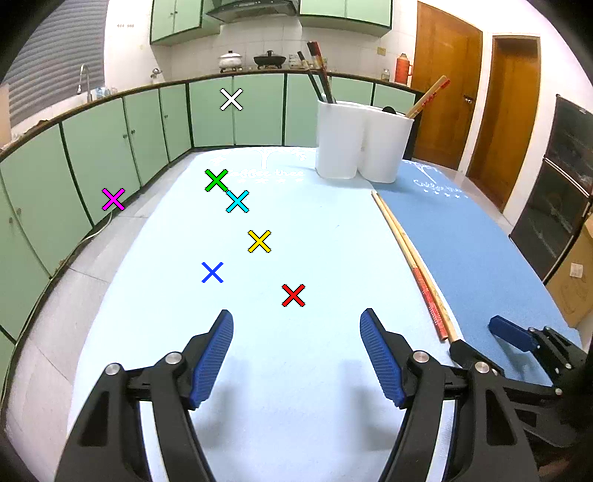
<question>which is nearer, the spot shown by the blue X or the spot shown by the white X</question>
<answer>The spot shown by the blue X</answer>
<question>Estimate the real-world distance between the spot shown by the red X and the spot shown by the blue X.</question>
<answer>3 inches</answer>
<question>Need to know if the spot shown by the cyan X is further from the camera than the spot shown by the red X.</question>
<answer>Yes</answer>
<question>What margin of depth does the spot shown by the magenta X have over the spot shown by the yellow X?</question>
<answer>33 inches</answer>
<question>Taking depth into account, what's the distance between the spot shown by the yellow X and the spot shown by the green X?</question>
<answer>7 inches</answer>
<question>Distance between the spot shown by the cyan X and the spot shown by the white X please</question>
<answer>75 inches</answer>
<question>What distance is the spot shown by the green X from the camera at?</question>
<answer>13 inches</answer>
